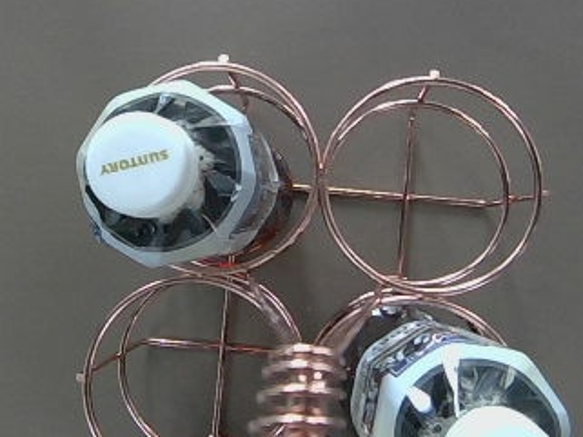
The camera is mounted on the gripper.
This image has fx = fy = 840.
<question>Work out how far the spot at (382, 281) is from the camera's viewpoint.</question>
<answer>436 mm.</answer>
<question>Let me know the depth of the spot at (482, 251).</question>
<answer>449 mm.</answer>
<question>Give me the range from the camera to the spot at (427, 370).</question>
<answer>282 mm.</answer>
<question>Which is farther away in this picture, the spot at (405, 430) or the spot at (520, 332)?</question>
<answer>The spot at (520, 332).</answer>
